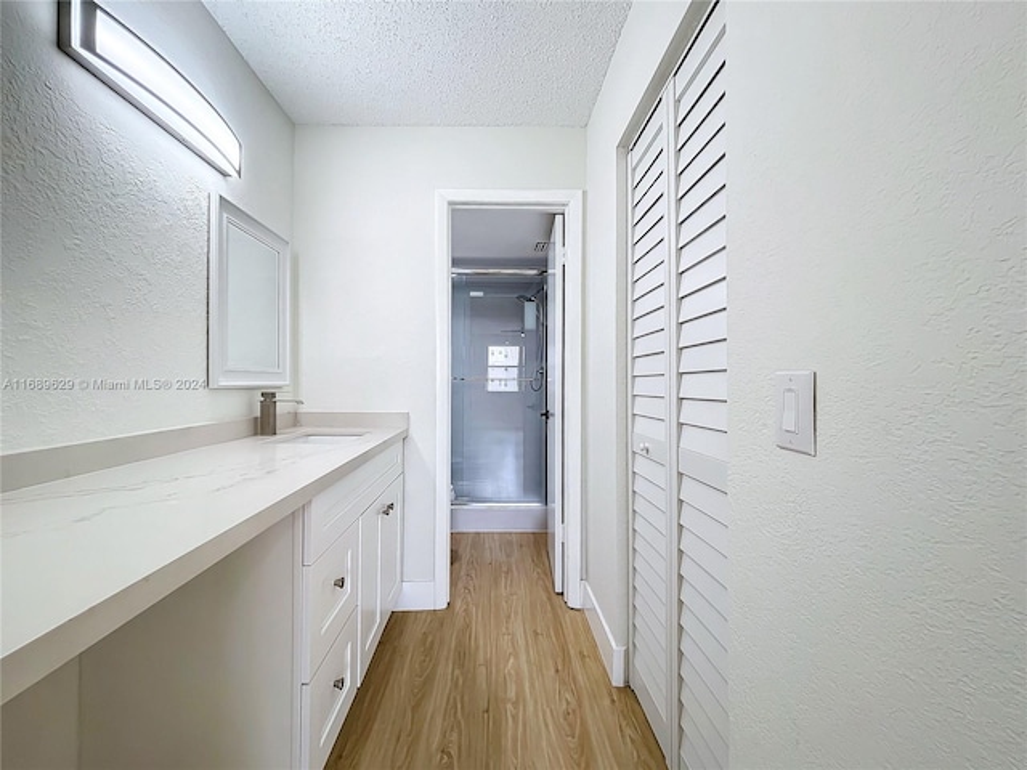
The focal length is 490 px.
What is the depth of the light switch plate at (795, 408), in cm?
68.8
